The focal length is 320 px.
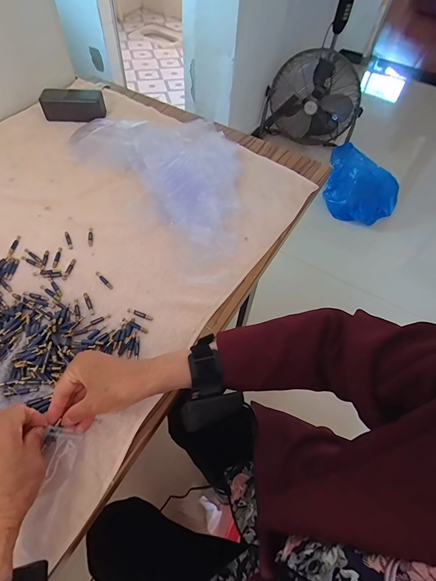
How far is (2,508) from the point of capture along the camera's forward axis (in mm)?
263

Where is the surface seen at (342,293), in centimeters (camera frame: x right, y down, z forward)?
(56.6, 1.5, 145.9)

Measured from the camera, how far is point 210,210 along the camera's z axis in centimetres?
55.4

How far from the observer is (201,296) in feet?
1.610

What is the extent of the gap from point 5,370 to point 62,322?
88 millimetres

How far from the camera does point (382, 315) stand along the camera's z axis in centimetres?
147.3

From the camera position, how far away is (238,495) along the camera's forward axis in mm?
536

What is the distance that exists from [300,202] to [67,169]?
462 mm

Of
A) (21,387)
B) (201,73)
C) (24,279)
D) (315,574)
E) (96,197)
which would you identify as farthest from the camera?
(201,73)

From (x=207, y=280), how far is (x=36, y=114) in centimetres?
57.9

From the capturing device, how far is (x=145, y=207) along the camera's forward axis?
0.587m

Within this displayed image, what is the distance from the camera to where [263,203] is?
1.984ft

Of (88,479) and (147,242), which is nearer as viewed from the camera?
(88,479)

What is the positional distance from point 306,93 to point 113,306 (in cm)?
171.1

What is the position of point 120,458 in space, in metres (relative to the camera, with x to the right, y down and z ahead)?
(-0.111, 0.190, 0.364)

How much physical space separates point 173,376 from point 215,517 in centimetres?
82.1

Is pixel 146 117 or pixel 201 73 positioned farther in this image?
pixel 201 73

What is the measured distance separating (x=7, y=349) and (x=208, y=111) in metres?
1.575

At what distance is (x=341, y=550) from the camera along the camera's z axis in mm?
265

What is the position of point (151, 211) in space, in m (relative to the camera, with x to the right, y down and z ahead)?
(-0.119, -0.141, 0.578)

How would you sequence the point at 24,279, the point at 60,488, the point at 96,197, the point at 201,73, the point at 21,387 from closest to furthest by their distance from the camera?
the point at 60,488
the point at 21,387
the point at 24,279
the point at 96,197
the point at 201,73

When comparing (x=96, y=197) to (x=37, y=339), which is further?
(x=96, y=197)

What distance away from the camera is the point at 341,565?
258 mm
